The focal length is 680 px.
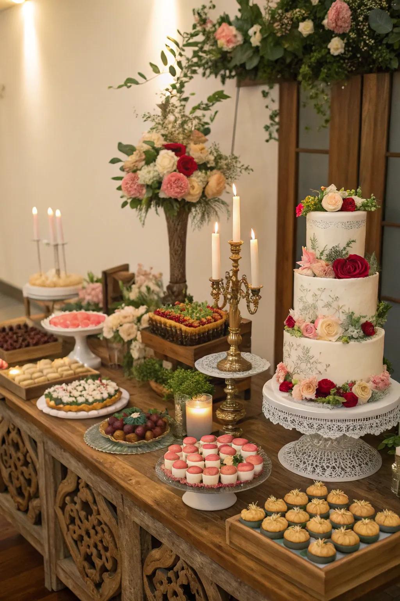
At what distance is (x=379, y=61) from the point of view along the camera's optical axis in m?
2.42

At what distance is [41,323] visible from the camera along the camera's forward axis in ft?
10.2

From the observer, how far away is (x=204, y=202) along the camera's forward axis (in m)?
2.83

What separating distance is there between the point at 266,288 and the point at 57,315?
1003mm

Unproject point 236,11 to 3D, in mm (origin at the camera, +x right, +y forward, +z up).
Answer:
(168, 3115, 1315)

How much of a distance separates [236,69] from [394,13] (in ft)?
2.47

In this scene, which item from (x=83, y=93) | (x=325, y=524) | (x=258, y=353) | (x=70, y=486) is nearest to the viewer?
(x=325, y=524)

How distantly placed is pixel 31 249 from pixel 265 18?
146 inches

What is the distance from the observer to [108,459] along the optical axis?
220 centimetres

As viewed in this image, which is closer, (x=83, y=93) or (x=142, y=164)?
(x=142, y=164)

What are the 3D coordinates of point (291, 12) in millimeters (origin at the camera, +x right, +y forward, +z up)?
(345, 2564, 1078)

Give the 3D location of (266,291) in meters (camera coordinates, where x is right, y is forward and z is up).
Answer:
(0.32, 3.32, 0.04)

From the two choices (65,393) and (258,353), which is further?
(258,353)

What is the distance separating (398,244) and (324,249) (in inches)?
31.4

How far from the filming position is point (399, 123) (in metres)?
2.54

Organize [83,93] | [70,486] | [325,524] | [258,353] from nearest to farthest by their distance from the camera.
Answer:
[325,524]
[70,486]
[258,353]
[83,93]

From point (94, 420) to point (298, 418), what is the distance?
92cm

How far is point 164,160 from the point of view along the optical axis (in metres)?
2.63

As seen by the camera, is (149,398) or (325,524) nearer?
(325,524)

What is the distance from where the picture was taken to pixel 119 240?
454 centimetres

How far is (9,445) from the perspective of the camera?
293 cm

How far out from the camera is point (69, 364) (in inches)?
115

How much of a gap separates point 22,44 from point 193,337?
3.92m
